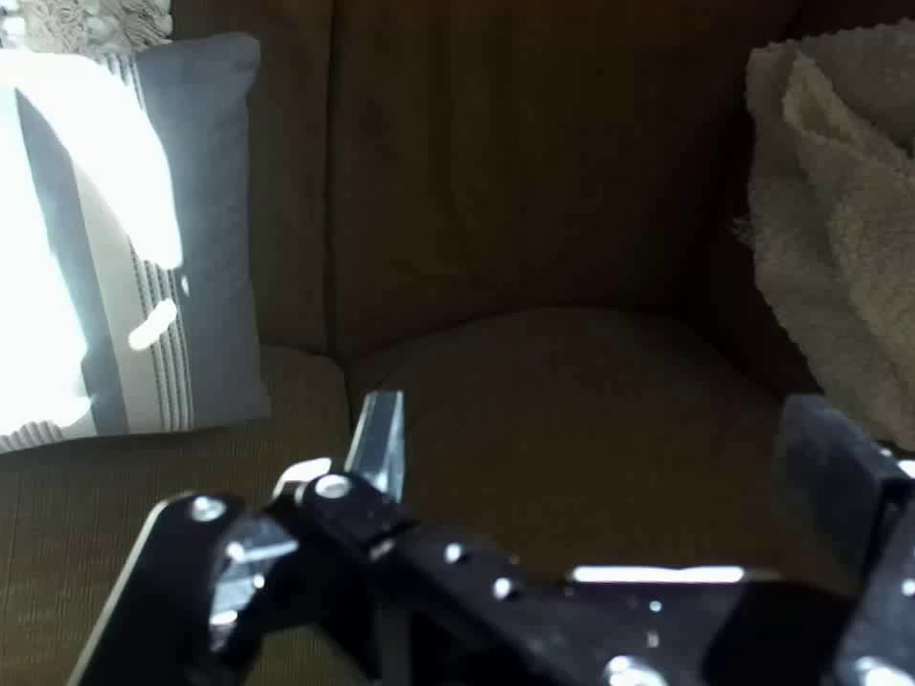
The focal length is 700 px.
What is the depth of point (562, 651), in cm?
7.2
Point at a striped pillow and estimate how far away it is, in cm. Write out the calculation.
Position in the image: (214, 229)
Endpoints: (43, 55), (54, 441)
Apparent size = √((54 - 43)² + (441 - 55)²) = 386 px
Actual size ≈ 28.8 cm
Distance = focal length · actual size / apparent size = 700 · 28.8 / 386 = 52.2 cm
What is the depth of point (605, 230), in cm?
91.7
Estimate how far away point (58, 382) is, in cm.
51.7
